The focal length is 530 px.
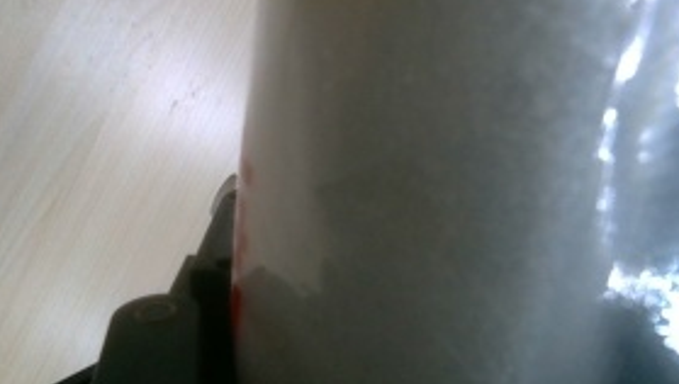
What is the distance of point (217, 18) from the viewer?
0.338 meters

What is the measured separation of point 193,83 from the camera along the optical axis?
0.347 metres

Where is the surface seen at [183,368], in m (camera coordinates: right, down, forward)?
(-0.018, 0.021, 0.061)

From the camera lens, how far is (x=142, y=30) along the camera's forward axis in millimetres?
267

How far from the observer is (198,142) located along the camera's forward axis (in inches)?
15.53

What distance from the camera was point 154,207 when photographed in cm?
37.0

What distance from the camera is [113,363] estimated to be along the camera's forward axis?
60 millimetres

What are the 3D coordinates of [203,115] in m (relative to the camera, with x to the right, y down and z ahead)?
(-0.100, -0.056, 0.382)

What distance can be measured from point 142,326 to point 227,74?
342mm

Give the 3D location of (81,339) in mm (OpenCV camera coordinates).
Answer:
(-179, 102, 356)

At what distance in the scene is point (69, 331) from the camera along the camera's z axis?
33.4 centimetres

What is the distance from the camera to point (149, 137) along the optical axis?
32.1cm

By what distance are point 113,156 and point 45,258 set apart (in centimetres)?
6.5

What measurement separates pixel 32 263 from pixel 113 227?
6.4 cm

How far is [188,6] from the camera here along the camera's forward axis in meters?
0.299

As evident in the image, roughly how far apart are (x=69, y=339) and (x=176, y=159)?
139 mm
